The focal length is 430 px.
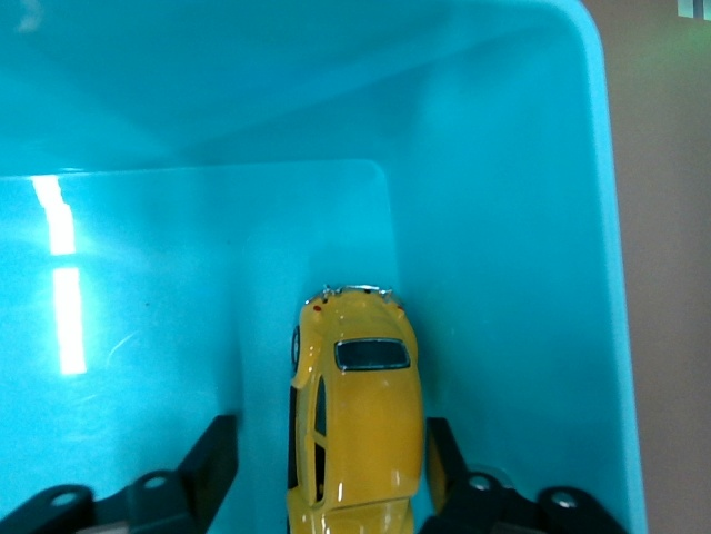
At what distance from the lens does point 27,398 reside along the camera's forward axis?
0.452 ft

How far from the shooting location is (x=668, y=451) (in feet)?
0.754

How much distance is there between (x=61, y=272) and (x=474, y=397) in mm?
144

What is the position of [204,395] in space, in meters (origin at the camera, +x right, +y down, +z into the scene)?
(-0.056, 0.045, 0.155)

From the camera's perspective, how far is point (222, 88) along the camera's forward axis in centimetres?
11.2

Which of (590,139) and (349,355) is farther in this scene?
(349,355)

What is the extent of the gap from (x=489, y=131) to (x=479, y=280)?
4.4cm

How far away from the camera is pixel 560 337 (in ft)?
0.350

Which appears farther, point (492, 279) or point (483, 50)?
point (492, 279)

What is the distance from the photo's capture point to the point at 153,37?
0.089 m

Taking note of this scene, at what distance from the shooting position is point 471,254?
0.440ft

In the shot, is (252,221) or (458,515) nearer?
(458,515)

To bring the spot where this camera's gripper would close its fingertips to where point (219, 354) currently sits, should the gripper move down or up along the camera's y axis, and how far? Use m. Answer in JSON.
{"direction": "up", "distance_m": 0.032}

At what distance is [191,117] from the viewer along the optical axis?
0.404 feet

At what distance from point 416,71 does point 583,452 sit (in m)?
0.107

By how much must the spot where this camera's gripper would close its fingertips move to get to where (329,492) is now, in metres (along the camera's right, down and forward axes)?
(0.002, 0.002, -0.039)

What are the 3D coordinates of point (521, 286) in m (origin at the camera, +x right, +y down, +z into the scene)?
(0.044, 0.004, 0.116)

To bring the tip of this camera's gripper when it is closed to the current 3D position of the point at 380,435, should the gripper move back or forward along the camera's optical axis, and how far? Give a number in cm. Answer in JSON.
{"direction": "back", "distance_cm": 3.6}

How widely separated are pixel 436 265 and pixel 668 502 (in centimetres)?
20.2

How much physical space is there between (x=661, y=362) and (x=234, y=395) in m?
0.221

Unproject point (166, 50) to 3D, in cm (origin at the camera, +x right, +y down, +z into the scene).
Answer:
(-4.2, -4.8, 9.3)

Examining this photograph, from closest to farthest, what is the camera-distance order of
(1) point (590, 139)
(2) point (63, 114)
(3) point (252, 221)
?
(1) point (590, 139), (2) point (63, 114), (3) point (252, 221)

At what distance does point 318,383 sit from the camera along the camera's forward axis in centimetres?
13.4

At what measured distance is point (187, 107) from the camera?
118 millimetres

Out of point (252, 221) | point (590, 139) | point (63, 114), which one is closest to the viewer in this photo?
point (590, 139)

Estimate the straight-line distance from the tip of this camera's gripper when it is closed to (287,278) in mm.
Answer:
62

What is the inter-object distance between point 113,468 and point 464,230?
0.466 ft
